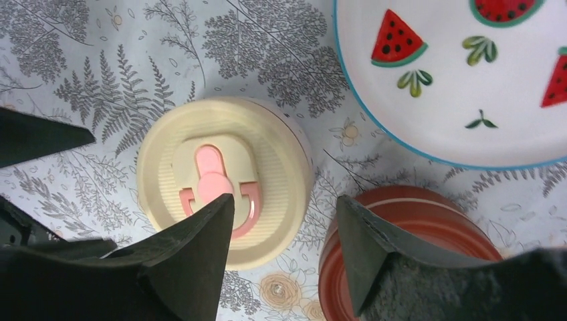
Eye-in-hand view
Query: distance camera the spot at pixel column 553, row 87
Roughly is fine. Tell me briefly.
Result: 7 inches or so.
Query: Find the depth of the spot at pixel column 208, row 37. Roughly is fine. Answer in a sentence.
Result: The spot at pixel column 208, row 37 sits about 9 inches away.
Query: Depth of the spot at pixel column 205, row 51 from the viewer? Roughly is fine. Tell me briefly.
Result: 9 inches from the camera.
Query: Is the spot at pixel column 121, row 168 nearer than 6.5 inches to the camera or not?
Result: no
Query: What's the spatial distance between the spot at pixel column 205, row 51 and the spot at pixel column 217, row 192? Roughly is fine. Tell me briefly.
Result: About 5 inches, straight-line.
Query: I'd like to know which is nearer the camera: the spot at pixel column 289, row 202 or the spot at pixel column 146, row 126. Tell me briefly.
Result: Should be the spot at pixel column 289, row 202.
